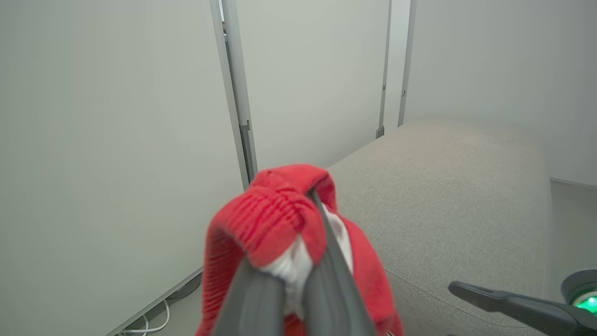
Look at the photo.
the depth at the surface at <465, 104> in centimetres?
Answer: Approximately 117.4 cm.
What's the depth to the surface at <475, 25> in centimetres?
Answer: 103.0 cm, roughly.
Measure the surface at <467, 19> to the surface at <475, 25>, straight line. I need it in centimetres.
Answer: I'd say 5.1 cm.
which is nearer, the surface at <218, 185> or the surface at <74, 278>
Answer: The surface at <74, 278> is closest.
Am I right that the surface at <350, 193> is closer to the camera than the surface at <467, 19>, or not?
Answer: Yes.
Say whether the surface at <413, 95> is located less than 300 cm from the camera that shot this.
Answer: Yes.
